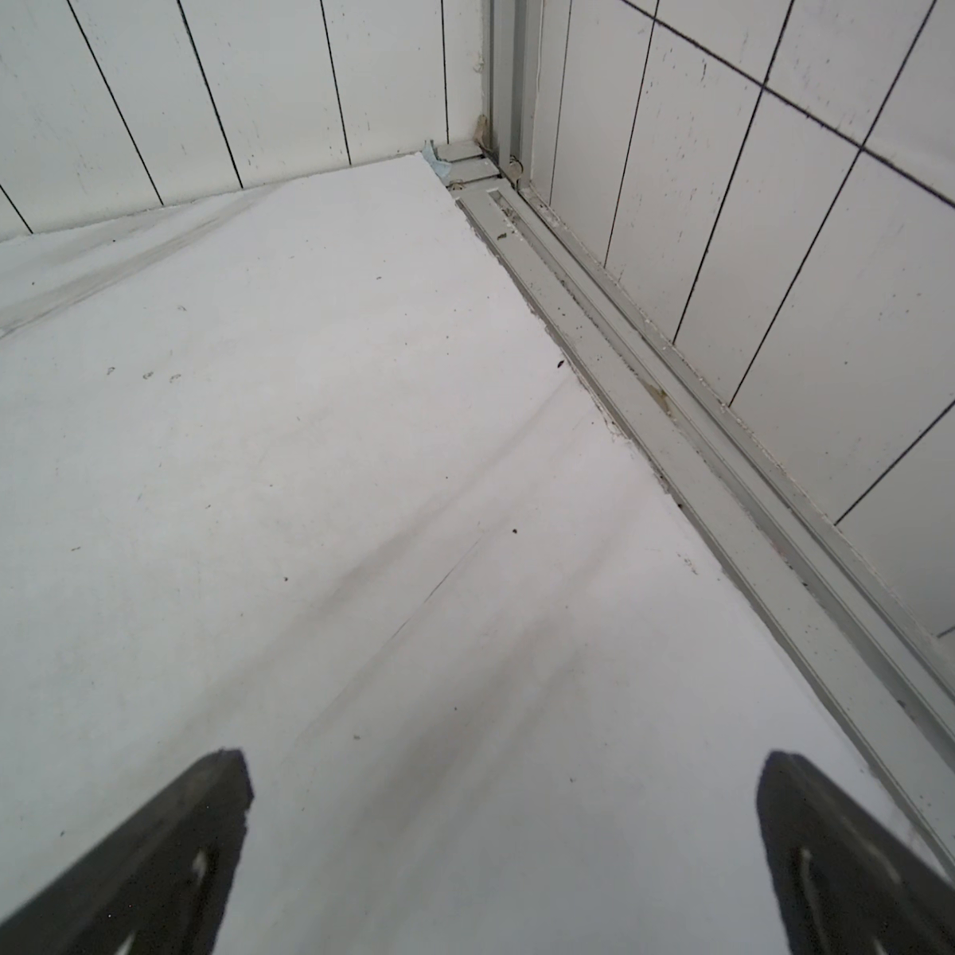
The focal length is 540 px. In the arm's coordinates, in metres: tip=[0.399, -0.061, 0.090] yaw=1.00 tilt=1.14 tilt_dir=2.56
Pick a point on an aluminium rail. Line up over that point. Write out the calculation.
Aluminium rail: pixel (711, 462)
Spot straight below the gripper: (500, 844)
Gap right in the picture: about 0.103 m
Gap up in the picture: about 0.154 m
Picture right, in the arm's axes = (cos(yaw), sin(yaw)) = (cos(1.00), sin(1.00)) = (0.540, 0.841)
Picture up, in the arm's axes = (-sin(yaw), cos(yaw)) = (-0.841, 0.540)
Move = gap right * picture right + gap up * picture up = 0.103 * (0.540, 0.841) + 0.154 * (-0.841, 0.540) = (-0.074, 0.170) m
Target = tip + move = (0.399, -0.061) + (-0.074, 0.170) = (0.325, 0.109) m
Distance to move = sqrt((-0.074)^2 + 0.170^2) = 0.185 m
Lined up before the move (within 0.02 m)? 0.185 >= 0.02, so no
